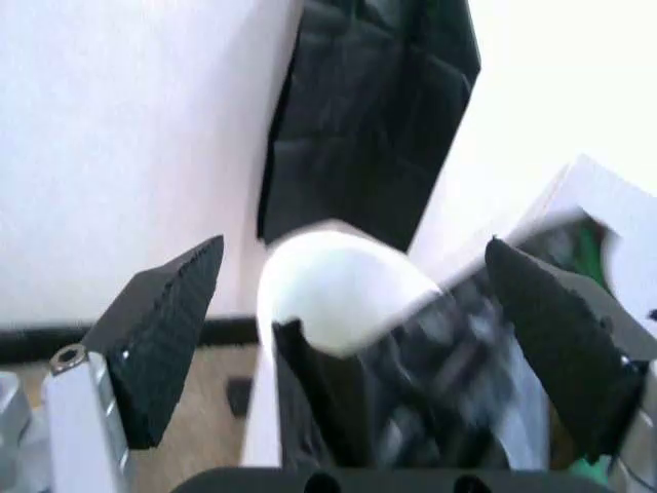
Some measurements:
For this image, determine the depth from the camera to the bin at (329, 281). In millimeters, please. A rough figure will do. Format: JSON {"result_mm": 440}
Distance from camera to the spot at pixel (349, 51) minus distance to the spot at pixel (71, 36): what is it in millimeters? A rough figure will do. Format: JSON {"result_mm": 90}
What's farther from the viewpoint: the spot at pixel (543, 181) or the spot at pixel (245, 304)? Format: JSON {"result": "spot at pixel (543, 181)"}
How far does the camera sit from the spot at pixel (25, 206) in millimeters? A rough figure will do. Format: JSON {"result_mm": 381}
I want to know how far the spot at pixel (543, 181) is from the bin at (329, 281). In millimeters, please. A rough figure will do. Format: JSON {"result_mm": 636}
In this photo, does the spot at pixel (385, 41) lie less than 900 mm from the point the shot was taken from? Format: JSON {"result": true}
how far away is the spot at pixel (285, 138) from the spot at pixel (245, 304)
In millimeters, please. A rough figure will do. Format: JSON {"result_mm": 269}
